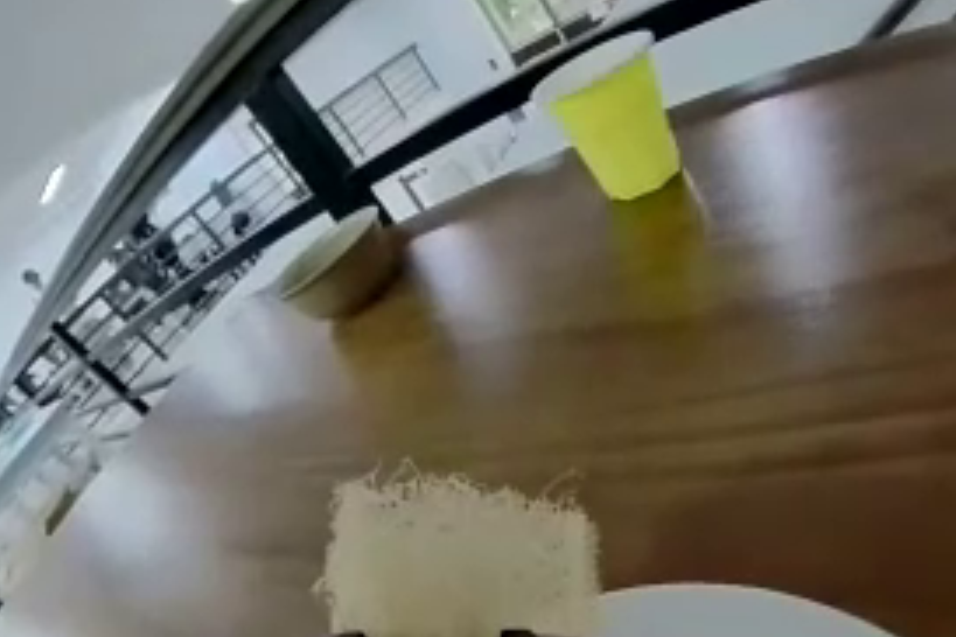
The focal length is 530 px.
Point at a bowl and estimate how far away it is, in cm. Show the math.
Pixel: (348, 264)
Edge pixels: (302, 310), (386, 225)
Size in pixels = sqrt((386 - 302)^2 + (310 - 225)^2) = 120 px
Actual size: about 9.6 cm
Depth = focal length * actual size / size in pixels = 530 * 9.6 / 120 = 42.4 cm
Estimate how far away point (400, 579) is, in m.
0.109
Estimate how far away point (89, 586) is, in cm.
34.5
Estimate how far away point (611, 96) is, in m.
0.248
